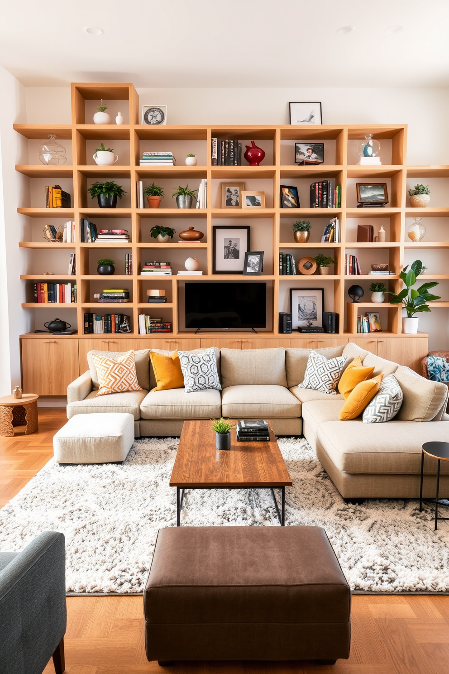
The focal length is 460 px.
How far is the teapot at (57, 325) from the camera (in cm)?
497.3
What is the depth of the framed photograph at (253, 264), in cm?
505.1
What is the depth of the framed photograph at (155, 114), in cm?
486.7
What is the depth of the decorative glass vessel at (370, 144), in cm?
492.2
